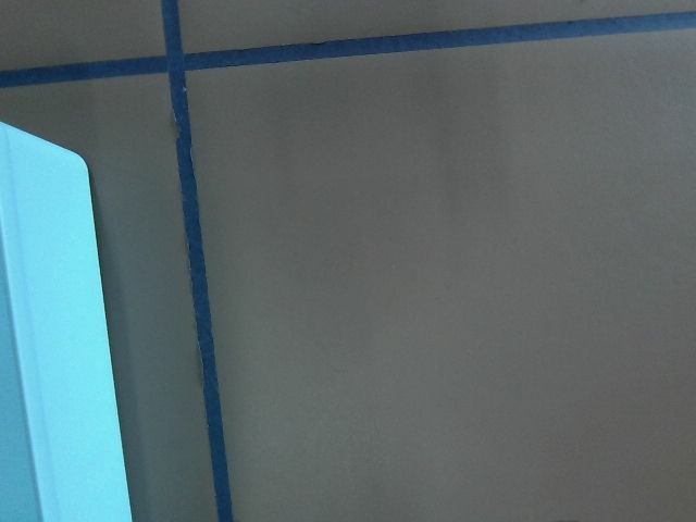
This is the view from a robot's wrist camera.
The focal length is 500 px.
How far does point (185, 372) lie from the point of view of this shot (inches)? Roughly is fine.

Approximately 13 inches.

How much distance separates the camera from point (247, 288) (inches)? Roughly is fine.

Approximately 13 inches.

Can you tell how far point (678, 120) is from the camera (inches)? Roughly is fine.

Approximately 13 inches.

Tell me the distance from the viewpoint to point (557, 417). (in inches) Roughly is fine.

Approximately 13 inches.

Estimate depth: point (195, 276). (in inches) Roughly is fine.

Approximately 13 inches.

